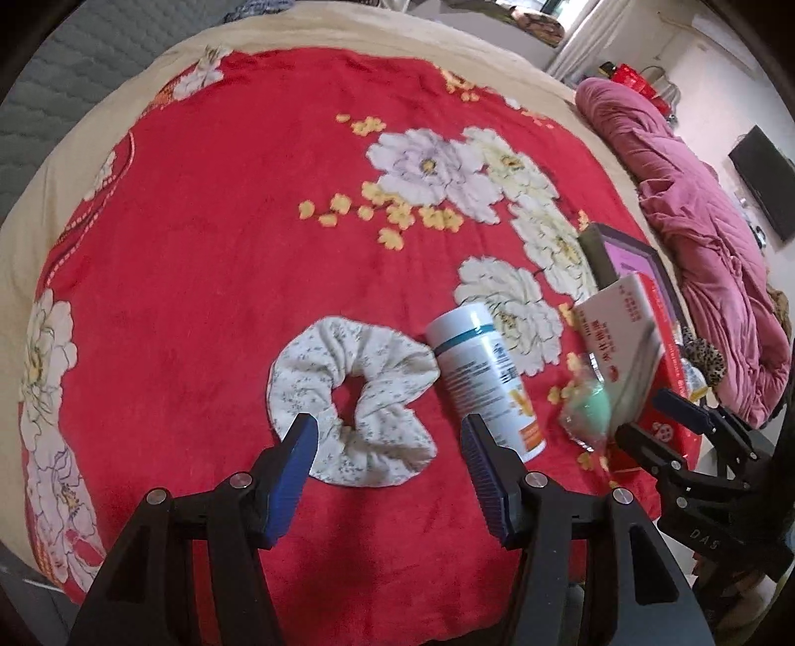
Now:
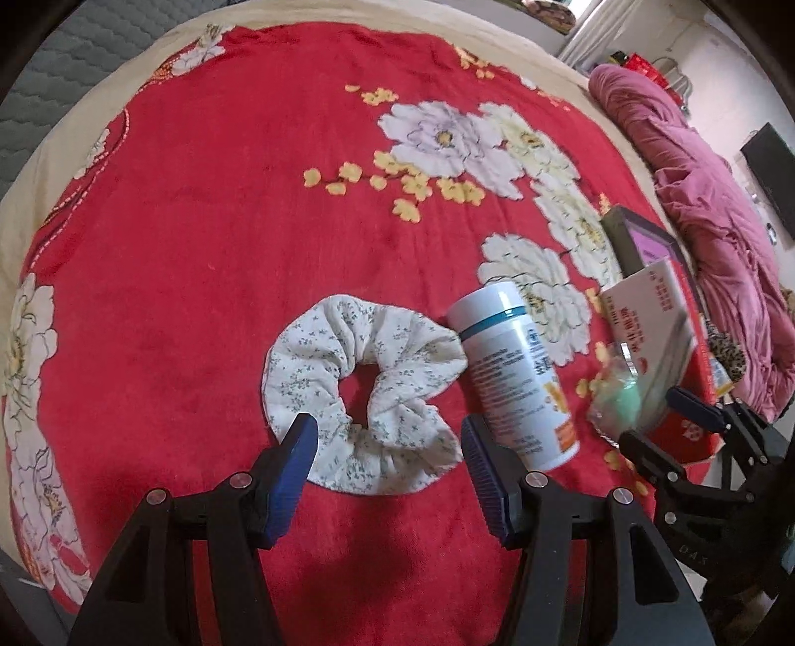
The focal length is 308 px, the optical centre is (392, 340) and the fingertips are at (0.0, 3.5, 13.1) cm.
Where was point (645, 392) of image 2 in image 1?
[616, 398]
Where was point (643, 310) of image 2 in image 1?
[613, 322]
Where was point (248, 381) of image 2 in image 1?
[254, 391]
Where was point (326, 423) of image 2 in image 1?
[322, 425]
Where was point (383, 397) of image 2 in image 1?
[368, 402]
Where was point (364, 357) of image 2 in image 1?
[353, 369]
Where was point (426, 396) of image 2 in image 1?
[404, 401]
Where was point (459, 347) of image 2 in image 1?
[432, 361]
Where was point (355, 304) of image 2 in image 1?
[344, 325]
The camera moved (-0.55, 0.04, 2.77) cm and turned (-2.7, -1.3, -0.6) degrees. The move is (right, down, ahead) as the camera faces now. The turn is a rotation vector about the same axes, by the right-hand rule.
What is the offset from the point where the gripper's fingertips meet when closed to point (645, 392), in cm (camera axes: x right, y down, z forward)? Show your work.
Match in image 1: (616, 398)
Lens distortion: too large to triangulate
Estimated depth ~ 19.6 cm
Right of the camera ~ 21.9 cm
Down from the camera ~ 4.5 cm
Offset = (right, down, depth) - fingertips = (21.9, 4.5, 19.6) - (0.0, 3.5, 13.1) = (21.9, 1.0, 6.5) cm
If I closed now, would that point be between the fingertips? no
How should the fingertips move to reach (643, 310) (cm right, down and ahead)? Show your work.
Match in image 1: (613, 322)
Lens distortion: too large to triangulate
Estimated depth ~ 20.0 cm
Right of the camera ~ 21.9 cm
Down from the camera ~ -2.6 cm
Offset = (right, down, depth) - fingertips = (21.9, -2.6, 20.0) - (0.0, 3.5, 13.1) = (21.9, -6.1, 6.9) cm
If I closed now, would that point be between the fingertips? no
